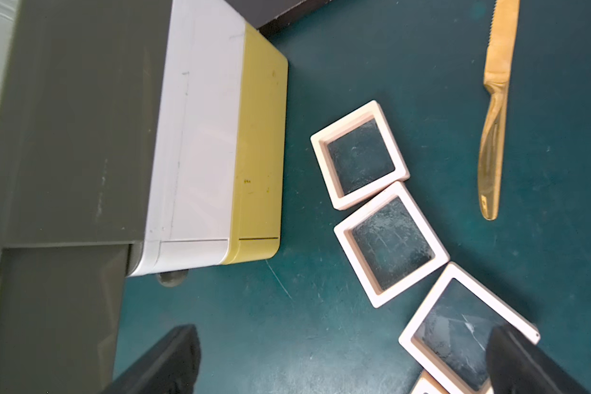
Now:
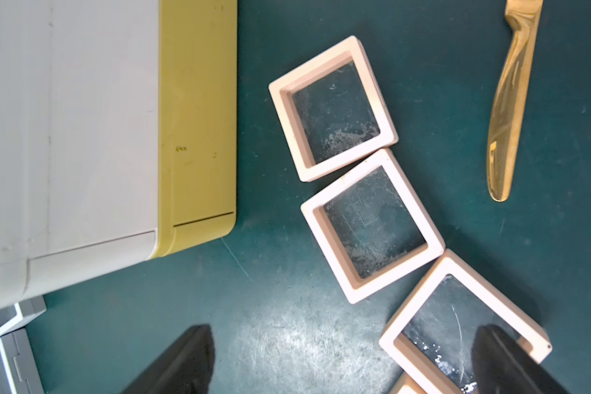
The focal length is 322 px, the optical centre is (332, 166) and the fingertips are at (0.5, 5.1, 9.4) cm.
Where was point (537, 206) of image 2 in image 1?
[520, 224]
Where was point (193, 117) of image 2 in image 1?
[256, 159]
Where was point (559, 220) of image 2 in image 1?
[539, 234]
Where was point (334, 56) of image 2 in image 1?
[360, 115]
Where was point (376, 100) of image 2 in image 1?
[391, 145]
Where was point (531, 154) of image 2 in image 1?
[512, 183]
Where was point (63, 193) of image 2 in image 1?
[181, 201]
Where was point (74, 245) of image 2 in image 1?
[183, 238]
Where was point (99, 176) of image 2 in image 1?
[200, 193]
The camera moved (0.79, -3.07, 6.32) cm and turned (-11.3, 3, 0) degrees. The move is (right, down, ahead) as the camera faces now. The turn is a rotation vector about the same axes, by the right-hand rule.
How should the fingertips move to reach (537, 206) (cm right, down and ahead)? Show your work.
In image 1: (520, 224)
Lens distortion: small
Without the rotation = (520, 224) rotated by (11.3, -3, 0) degrees = (495, 159)
Disparity in y = 159 - 206 = -47 px
Pixels from centre = 159 - 166 = -7 px
Depth = (focal length * move down - pixels from centre * move ahead) / disparity = (322 * (-3.07) - (-7) * 6.32) / (-47) = (-988.54 - (-44.24)) / (-47) = -944.3 / (-47) = 20.1 cm
Right of the camera = (x - centre x) * depth / focal length = (537 - 332) * 20.1 / 322 = 12.8 cm
Down from the camera = (y - centre y) * depth / focal length = (206 - 166) * 20.1 / 322 = 2.5 cm
From the fingertips = (right, down, depth) - fingertips = (12.8, 2.5, 20.1) - (0.5, 5.1, 9.4) = (12.3, -2.6, 10.7) cm
Between the fingers? no
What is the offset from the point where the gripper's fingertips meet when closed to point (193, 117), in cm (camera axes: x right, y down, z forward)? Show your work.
In image 1: (256, 159)
Lens distortion: small
Without the rotation = (256, 159) rotated by (11.3, -3, 0) degrees = (236, 94)
Disparity in x = 236 - 193 = 43 px
Pixels from centre = 236 - 332 = -96 px
Depth = (focal length * move right - pixels from centre * move ahead) / disparity = (322 * 0.79 - (-96) * 6.32) / 43 = (254.38 - (-606.72)) / 43 = 861.1 / 43 = 20.0 cm
Right of the camera: about -8.7 cm
Down from the camera: about -2.9 cm
From the fingertips = (right, down, depth) - fingertips = (-8.7, -2.9, 20.0) - (0.5, 5.1, 9.4) = (-9.2, -8.0, 10.6) cm
Between the fingers? no
